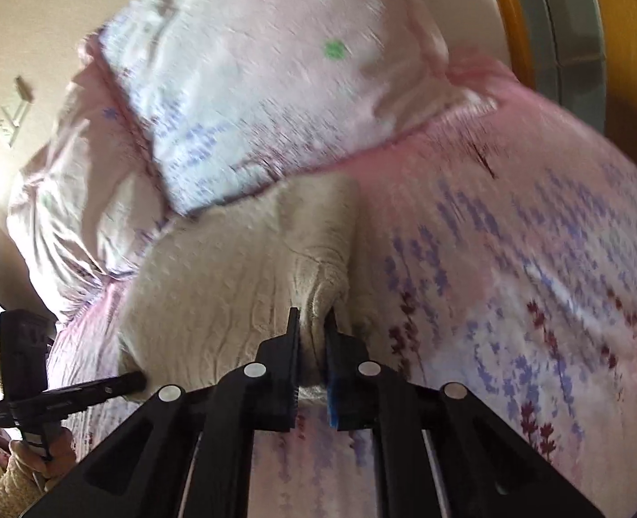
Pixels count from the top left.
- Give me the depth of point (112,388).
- 0.173 metres.
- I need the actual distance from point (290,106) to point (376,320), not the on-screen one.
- 0.219 metres.
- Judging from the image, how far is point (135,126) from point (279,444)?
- 0.426 metres.
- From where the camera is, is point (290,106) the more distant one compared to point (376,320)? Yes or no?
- Yes.
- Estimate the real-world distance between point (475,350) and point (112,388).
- 0.279 metres.
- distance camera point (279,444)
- 0.154 metres.
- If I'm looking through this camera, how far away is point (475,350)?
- 0.139 metres.
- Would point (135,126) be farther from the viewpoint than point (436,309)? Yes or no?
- Yes.
